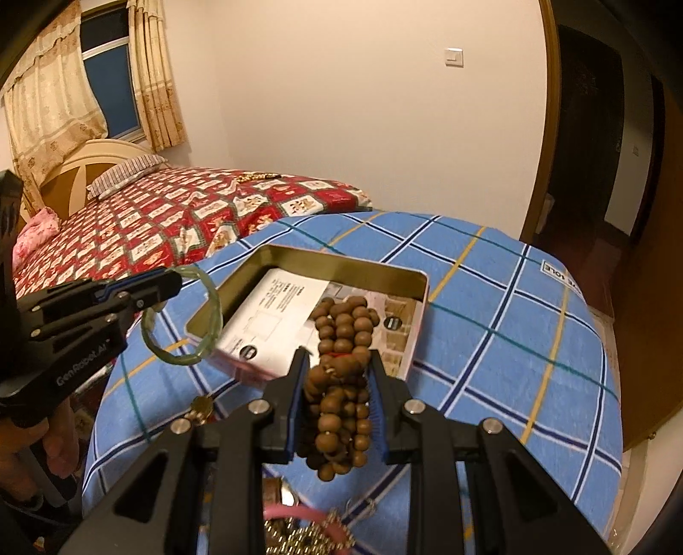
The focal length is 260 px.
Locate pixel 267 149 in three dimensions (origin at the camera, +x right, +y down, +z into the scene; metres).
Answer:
(-0.514, -1.096, 1.772)

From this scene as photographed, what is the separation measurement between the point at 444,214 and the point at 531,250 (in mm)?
1079

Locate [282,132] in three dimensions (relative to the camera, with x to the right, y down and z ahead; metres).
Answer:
(-0.364, -1.120, 1.587)

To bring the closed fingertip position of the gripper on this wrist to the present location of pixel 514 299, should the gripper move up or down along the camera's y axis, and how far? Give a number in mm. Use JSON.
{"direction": "up", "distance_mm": 26}

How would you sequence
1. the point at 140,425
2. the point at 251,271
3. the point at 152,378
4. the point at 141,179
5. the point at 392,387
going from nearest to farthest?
the point at 392,387 < the point at 140,425 < the point at 152,378 < the point at 251,271 < the point at 141,179

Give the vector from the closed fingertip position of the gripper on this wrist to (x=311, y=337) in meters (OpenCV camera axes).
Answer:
(-0.023, 0.009, 0.126)

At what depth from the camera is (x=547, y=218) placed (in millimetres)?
1415

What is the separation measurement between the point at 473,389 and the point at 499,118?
1.205 metres

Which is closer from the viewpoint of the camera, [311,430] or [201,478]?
[201,478]

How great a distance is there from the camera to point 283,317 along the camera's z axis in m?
0.277

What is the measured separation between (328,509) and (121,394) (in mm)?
232

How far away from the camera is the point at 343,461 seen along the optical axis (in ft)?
0.277

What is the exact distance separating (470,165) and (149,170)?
1941 mm

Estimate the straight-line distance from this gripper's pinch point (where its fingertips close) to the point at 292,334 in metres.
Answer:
0.138

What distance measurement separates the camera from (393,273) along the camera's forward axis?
0.260 m

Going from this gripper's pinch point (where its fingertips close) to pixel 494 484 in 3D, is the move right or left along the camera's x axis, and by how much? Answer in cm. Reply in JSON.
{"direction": "right", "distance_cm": 3.6}

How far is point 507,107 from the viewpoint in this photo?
0.732 metres

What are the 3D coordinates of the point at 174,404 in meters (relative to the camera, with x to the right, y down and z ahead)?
(-0.150, 0.107, 0.197)

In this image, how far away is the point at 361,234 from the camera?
0.372 metres

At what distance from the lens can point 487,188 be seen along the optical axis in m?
1.045

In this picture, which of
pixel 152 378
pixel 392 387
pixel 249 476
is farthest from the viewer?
pixel 152 378

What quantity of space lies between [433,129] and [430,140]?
63 mm

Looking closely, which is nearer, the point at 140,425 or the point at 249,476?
the point at 249,476

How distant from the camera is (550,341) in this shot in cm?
20.5

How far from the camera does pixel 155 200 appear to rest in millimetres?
734

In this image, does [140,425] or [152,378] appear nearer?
[140,425]

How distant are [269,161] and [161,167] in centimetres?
84.6
